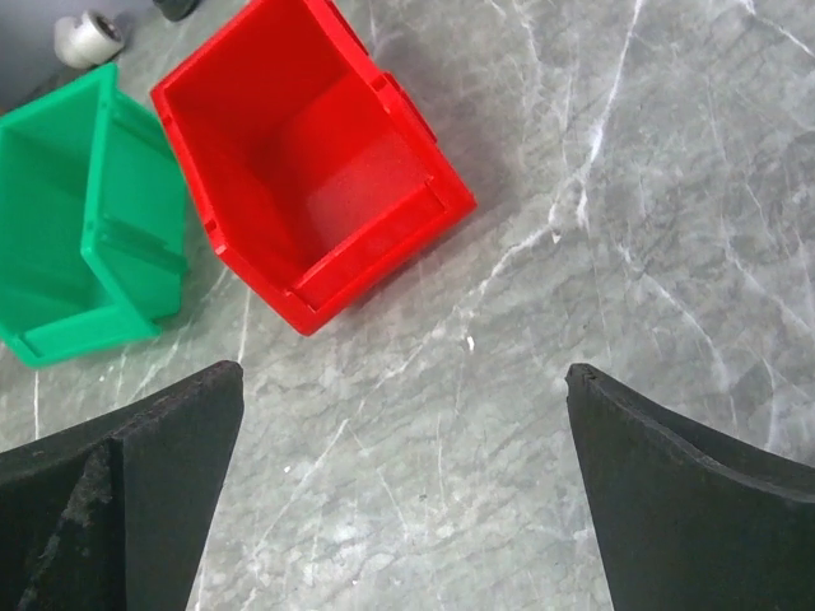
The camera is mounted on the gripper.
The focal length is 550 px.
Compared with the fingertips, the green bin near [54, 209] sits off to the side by 11 inches to the left.
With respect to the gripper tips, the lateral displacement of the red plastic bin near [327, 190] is 2 inches to the left.
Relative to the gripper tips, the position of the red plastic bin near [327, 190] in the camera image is higher.
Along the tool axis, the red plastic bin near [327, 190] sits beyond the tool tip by 8 inches.
